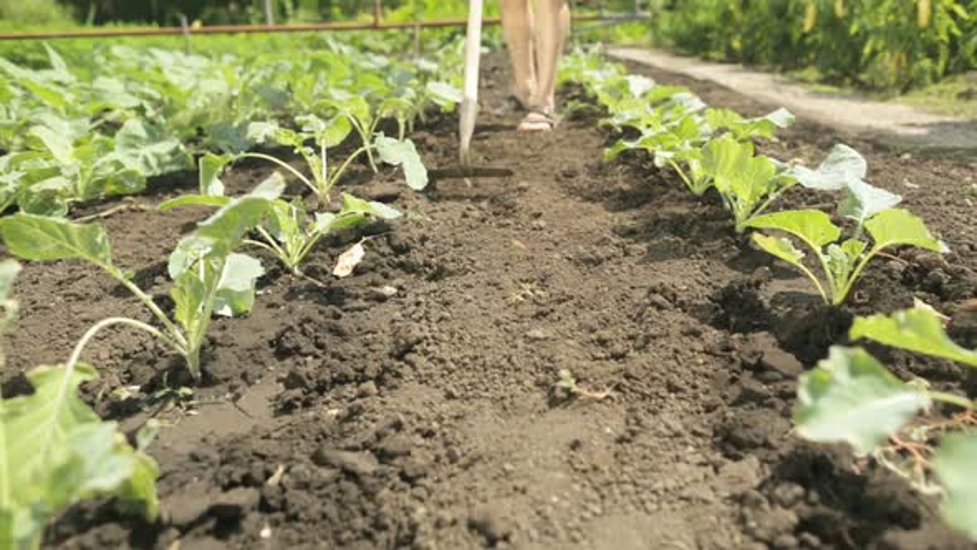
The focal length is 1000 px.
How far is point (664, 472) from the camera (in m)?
1.222
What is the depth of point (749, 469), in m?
1.205
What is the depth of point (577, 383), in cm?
141.0
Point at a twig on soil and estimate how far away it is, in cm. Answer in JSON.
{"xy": [111, 212], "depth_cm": 226.5}
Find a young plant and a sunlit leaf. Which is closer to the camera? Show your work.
Young plant: at (293, 222), depth ~ 174.8 cm
Sunlit leaf: at (853, 401), depth ~ 102.6 cm
Compare the depths: 102.6 < 174.8
Closer to the camera: sunlit leaf
